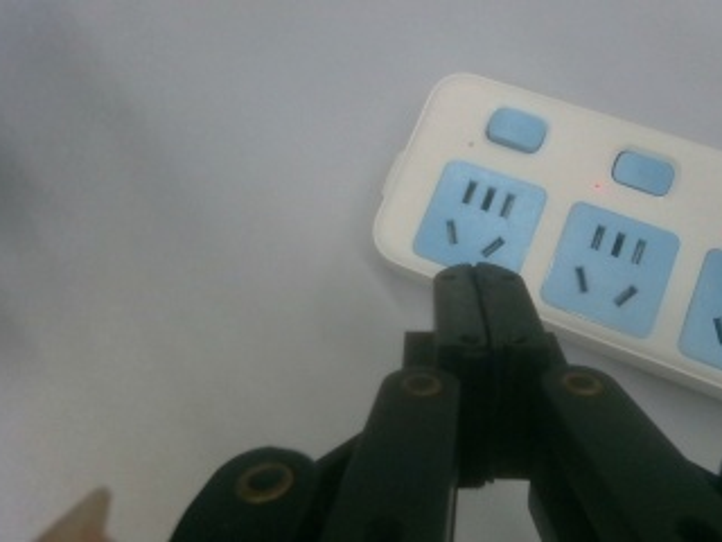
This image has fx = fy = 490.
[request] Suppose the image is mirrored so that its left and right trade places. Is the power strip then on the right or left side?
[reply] left
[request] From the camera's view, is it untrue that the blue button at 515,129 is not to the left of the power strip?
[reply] yes
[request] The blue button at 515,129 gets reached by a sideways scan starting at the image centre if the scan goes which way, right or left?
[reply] right
